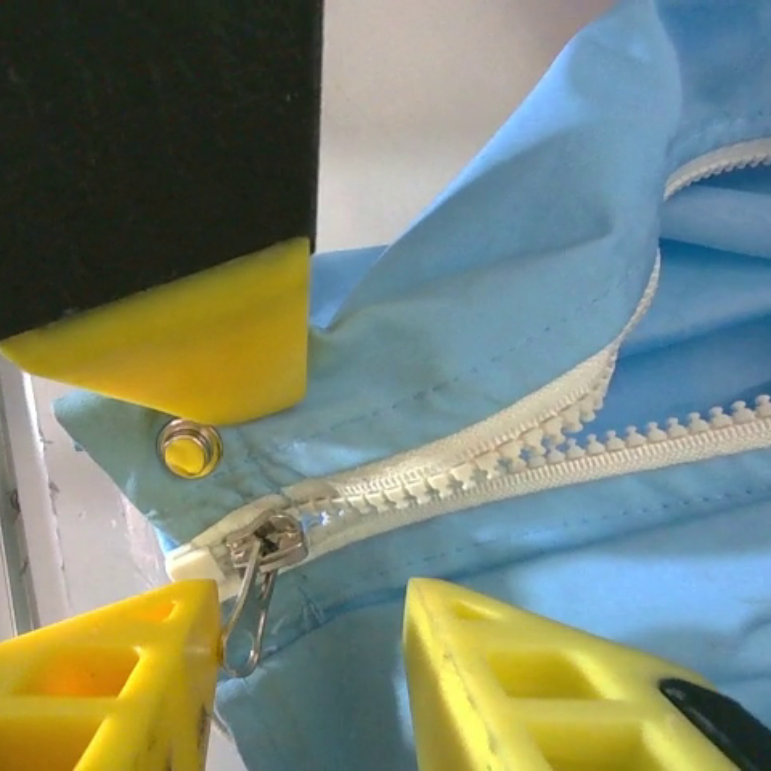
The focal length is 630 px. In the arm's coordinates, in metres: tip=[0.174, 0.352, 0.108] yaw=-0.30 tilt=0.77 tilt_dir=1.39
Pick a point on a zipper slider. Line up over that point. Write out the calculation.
Zipper slider: at (262, 553)
Spot straight below the gripper: (323, 606)
Error right in the image ≈ -0.008 m
Error up in the image ≈ 0.008 m
Image right, in the arm's axes = (cos(yaw), sin(yaw)) = (cos(-0.30), sin(-0.30)) = (0.955, -0.296)
Image up, in the arm's axes = (-sin(yaw), cos(yaw)) = (0.296, 0.955)
Move = error right × image right + error up × image up = -0.008 × (0.955, -0.296) + 0.008 × (0.296, 0.955) = (-0.005, 0.010) m
Goal = tip + move = (0.174, 0.352) + (-0.005, 0.010) = (0.169, 0.362) m
Length of the move = √((-0.005)² + 0.010²) = 0.011 m
Lined up already (within 0.02 m)? 0.011 < 0.02, so yes
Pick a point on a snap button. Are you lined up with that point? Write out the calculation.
Snap button: at (183, 448)
Spot straight below the gripper: (323, 606)
Error right in the image ≈ -0.017 m
Error up in the image ≈ 0.022 m
Image right, in the arm's axes = (cos(yaw), sin(yaw)) = (cos(-0.30), sin(-0.30)) = (0.955, -0.296)
Image up, in the arm's axes = (-sin(yaw), cos(yaw)) = (0.296, 0.955)
Move = error right × image right + error up × image up = -0.017 × (0.955, -0.296) + 0.022 × (0.296, 0.955) = (-0.010, 0.026) m
Goal = tip + move = (0.174, 0.352) + (-0.010, 0.026) = (0.164, 0.378) m
Length of the move = √((-0.010)² + 0.026²) = 0.028 m
Lined up (within 0.02 m)? 0.028 ≥ 0.02, so no
